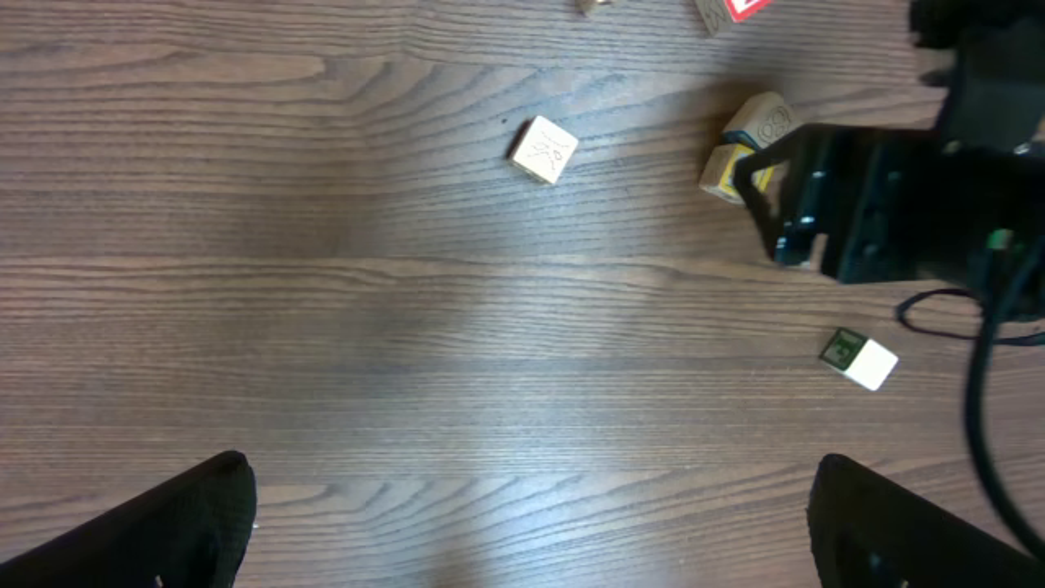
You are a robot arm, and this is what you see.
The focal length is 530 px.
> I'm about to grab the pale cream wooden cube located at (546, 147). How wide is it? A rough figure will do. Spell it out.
Twenty-nine millimetres.
